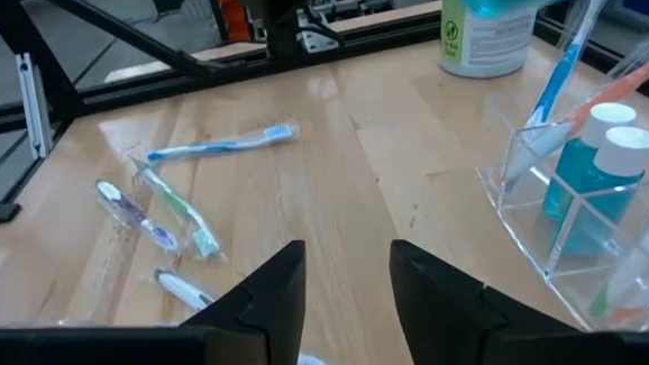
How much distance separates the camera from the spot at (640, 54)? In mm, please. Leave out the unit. 238
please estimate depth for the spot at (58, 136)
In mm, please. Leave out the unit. 530
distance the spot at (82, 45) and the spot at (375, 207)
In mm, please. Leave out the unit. 4054
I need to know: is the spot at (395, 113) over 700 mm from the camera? no
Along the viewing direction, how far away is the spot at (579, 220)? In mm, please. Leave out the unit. 224
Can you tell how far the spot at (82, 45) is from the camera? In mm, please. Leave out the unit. 3362
